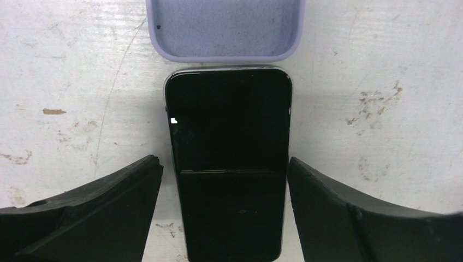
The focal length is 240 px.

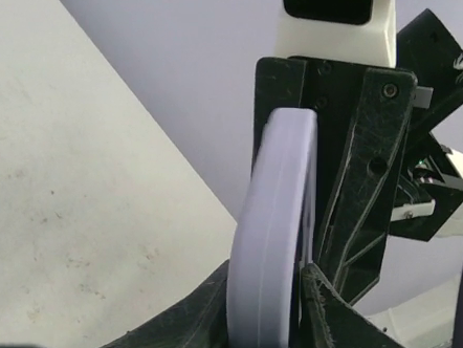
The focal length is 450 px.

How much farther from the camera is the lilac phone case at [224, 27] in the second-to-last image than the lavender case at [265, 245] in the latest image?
23 millimetres
